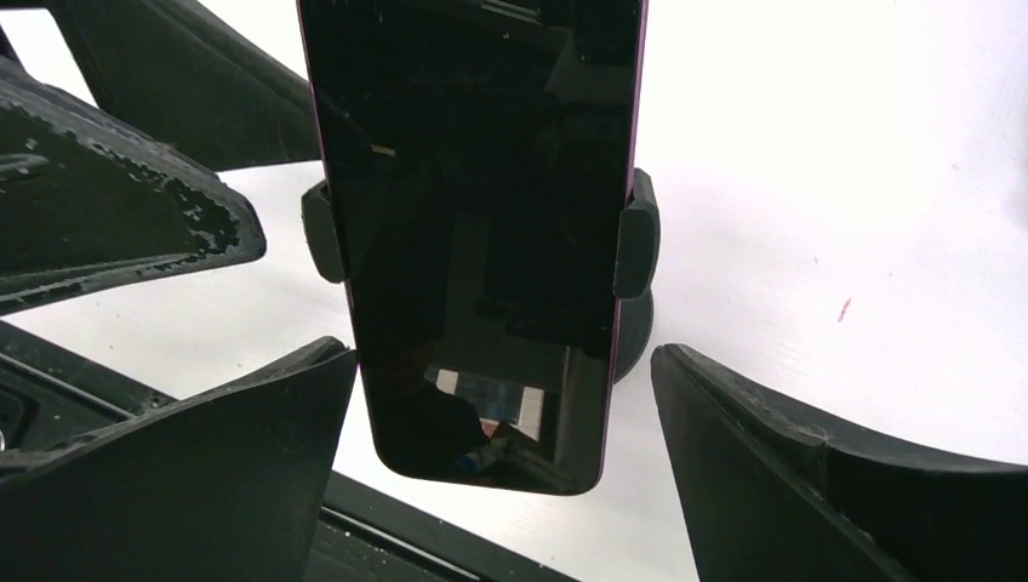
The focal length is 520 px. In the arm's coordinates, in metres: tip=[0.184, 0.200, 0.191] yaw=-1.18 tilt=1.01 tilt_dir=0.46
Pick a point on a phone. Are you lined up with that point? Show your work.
Phone: pixel (477, 93)
Going straight down, the gripper lands at: (501, 352)
Gap right in the picture ≈ 0.000 m
Gap up in the picture ≈ 0.053 m
Picture right, in the arm's axes = (cos(yaw), sin(yaw)) = (cos(-1.18), sin(-1.18)) = (0.381, -0.925)
Picture up, in the arm's axes = (-sin(yaw), cos(yaw)) = (0.925, 0.381)
Move = gap right × picture right + gap up × picture up = 0.000 × (0.381, -0.925) + 0.053 × (0.925, 0.381) = (0.049, 0.020) m
Goal = tip + move = (0.184, 0.200) + (0.049, 0.020) = (0.233, 0.220) m
Distance to move = √(0.049² + 0.020²) = 0.053 m
Lined up (within 0.02 m)? 0.053 ≥ 0.02, so no
